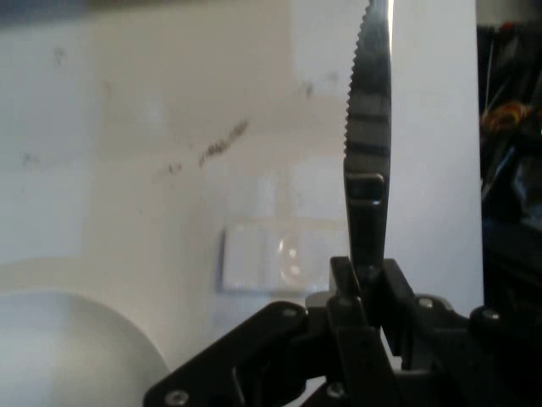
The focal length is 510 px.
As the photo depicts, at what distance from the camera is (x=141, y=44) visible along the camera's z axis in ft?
1.22

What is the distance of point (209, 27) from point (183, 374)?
31.5 centimetres

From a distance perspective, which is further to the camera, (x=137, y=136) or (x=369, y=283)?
(x=137, y=136)

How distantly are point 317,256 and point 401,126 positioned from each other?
0.12 m

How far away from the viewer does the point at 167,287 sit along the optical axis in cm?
34.2

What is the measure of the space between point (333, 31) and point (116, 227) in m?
0.21

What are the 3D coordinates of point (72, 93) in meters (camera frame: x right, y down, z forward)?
(-0.139, -0.076, 0.361)

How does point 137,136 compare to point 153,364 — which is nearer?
point 153,364

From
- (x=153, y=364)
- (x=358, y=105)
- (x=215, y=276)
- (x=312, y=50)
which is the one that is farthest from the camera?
(x=312, y=50)

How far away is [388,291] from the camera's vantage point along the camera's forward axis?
155 millimetres

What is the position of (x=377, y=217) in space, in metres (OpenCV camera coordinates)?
(0.034, 0.005, 0.164)

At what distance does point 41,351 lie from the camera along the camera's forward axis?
32.3 centimetres

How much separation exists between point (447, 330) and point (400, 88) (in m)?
0.28

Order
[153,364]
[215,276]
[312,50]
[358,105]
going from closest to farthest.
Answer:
[358,105] → [153,364] → [215,276] → [312,50]

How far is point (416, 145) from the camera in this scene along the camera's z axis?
372mm

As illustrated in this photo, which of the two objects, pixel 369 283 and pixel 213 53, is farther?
pixel 213 53

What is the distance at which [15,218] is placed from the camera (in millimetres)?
343

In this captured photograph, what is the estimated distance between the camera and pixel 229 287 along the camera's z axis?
328 mm

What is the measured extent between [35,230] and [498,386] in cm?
31.6

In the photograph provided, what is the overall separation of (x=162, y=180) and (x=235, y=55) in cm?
10.6

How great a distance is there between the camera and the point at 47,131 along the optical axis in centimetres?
35.5

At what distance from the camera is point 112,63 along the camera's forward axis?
367 mm

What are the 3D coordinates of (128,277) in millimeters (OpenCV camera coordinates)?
(-95, 50, 341)
